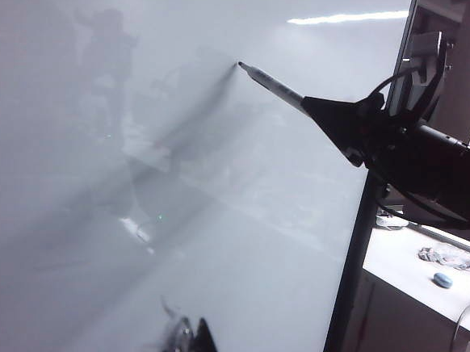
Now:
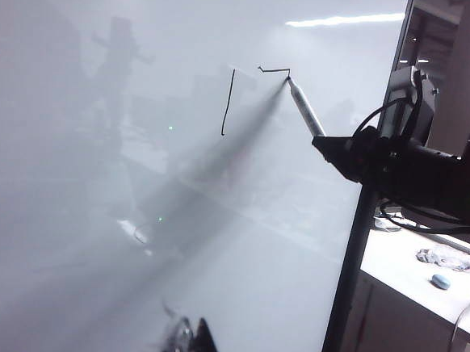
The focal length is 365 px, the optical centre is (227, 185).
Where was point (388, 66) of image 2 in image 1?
[392, 63]
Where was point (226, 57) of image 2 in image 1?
[228, 54]
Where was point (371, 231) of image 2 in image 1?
[373, 230]
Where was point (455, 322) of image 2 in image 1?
[456, 321]
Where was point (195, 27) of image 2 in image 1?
[197, 24]
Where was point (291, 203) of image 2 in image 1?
[293, 201]
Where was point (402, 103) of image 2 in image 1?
moved
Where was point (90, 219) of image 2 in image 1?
[91, 217]
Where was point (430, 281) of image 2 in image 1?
[432, 279]
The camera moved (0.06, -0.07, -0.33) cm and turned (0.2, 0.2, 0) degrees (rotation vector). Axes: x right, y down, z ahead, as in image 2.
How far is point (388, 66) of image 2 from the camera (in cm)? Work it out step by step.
Match in image 1: (392, 63)
Lens distortion: small
With the camera's turn undone = (392, 63) rotated by (-0.2, -0.2, 0) degrees = (390, 65)
Shift in x = 390 - 388 = 2 px, too small to triangulate
Depth by eye: about 60.8 cm
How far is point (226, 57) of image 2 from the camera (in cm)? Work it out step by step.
Match in image 1: (228, 54)
Lens distortion: small
With the camera's turn undone = (228, 54) rotated by (-0.2, -0.2, 0) degrees = (227, 55)
Shift in y = 55 - 57 = -2 px, too small to triangulate
Depth by eye: about 41.9 cm
